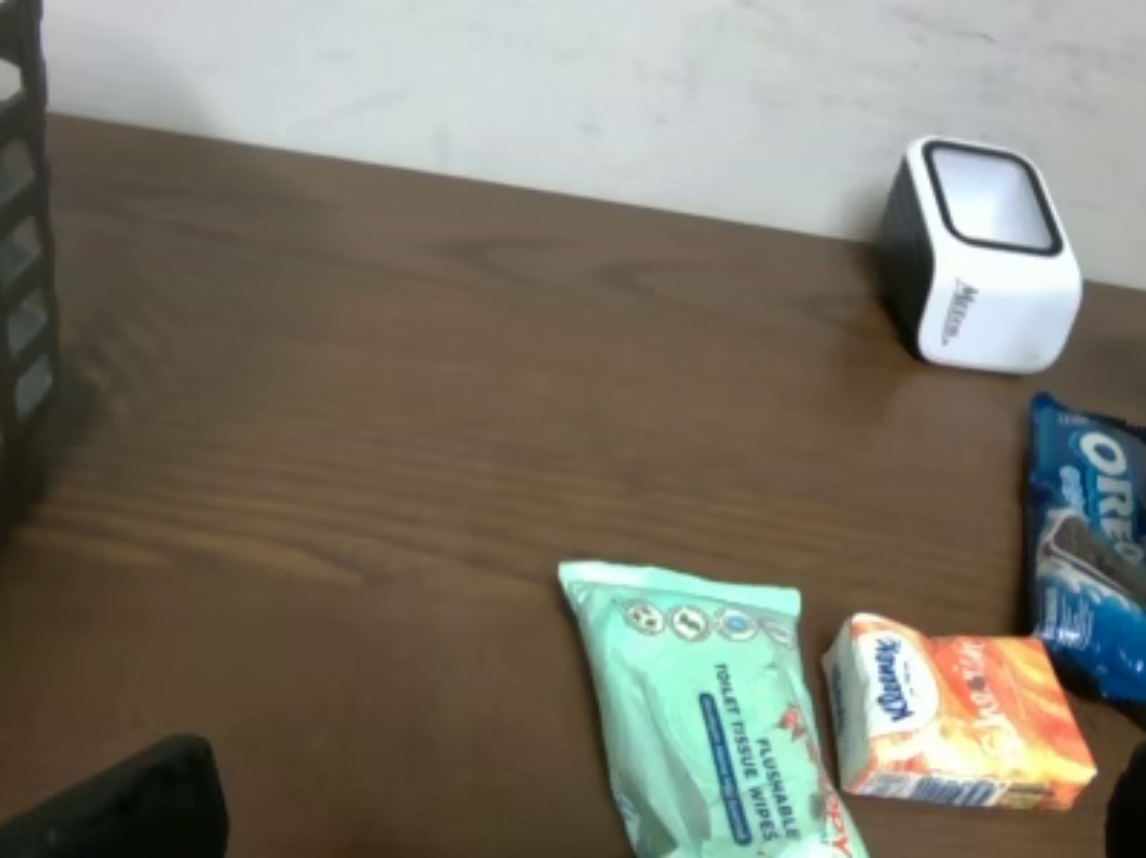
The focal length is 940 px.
Operator: If the items were numbered upward starting from the bottom of the picture, which of the Oreo packet at x=1098, y=577 or the small orange-white packet at x=957, y=735 gets the larger number?
Robot: the Oreo packet
Operator: If the camera wanted to lean toward the Oreo packet at x=1098, y=577, which way would it lean, left or right?
Robot: right
